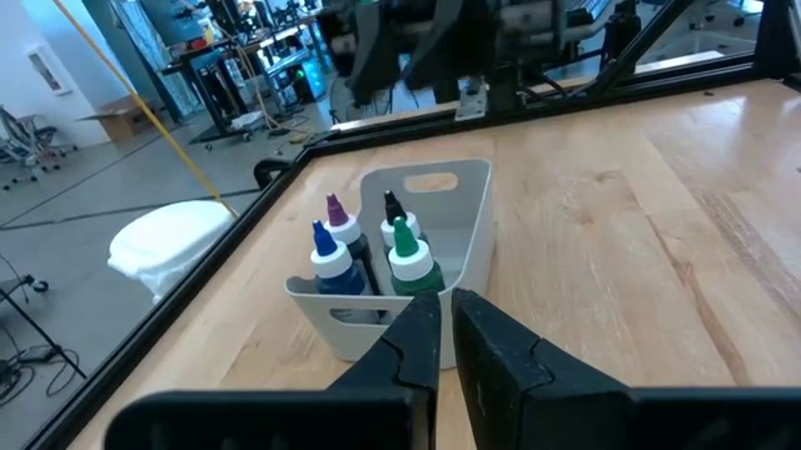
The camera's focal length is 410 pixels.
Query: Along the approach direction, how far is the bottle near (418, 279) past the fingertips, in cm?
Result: 14.2 centimetres forward.
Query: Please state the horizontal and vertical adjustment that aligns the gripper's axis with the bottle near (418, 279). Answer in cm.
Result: 0.1 centimetres left; 6.5 centimetres down.
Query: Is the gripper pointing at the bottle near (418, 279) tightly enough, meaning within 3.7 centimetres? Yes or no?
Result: No
